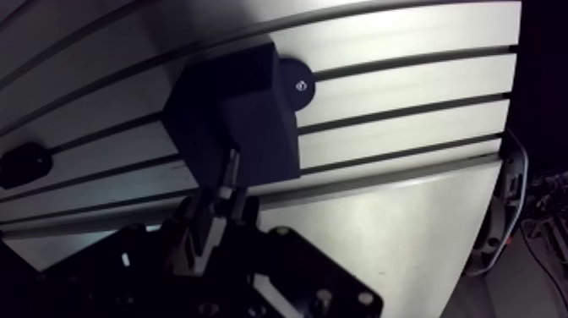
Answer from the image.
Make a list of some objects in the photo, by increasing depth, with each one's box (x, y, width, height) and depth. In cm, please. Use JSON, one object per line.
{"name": "black plastic part", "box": [162, 43, 138, 146], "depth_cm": 18.5}
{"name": "black plastic part", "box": [280, 58, 36, 54], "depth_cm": 23.8}
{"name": "black plastic part", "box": [0, 143, 52, 46], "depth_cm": 29.4}

